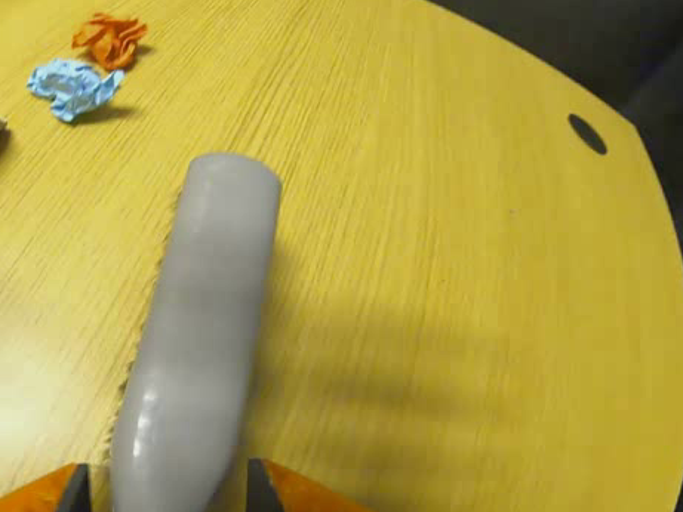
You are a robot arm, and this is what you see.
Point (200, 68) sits 27 cm from the camera.
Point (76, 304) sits 17 cm from the camera.
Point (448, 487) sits 21 cm from the camera.
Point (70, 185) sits 20 cm from the camera.
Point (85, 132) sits 21 cm from the camera.
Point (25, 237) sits 18 cm from the camera.
